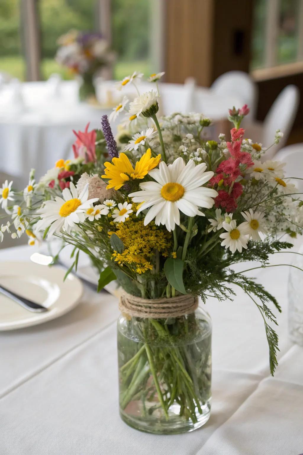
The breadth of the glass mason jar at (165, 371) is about 0.10 m.
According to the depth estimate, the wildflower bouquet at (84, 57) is 3.10 m from the camera.
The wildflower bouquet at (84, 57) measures 0.28 m across.
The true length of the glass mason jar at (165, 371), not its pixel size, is 0.15 m.
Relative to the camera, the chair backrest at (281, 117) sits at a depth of 3.35 m.
